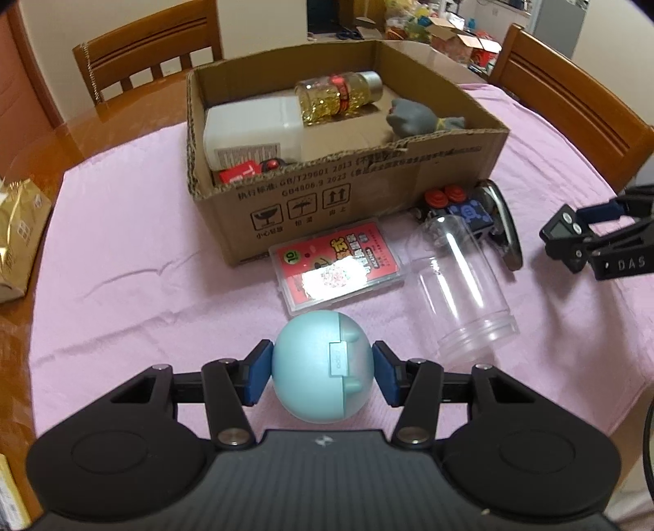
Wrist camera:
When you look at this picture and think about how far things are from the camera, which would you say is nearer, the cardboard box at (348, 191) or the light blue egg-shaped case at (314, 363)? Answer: The light blue egg-shaped case is closest.
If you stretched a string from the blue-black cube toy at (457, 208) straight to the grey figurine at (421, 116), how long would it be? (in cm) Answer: They're about 9.1 centimetres apart.
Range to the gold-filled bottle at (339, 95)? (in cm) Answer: Looks like 27.2 centimetres.
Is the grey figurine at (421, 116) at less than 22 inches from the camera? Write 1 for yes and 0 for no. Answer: 1
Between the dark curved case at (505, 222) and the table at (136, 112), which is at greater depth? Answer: The table is the farther one.
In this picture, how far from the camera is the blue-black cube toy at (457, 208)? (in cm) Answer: Roughly 22.2 centimetres.
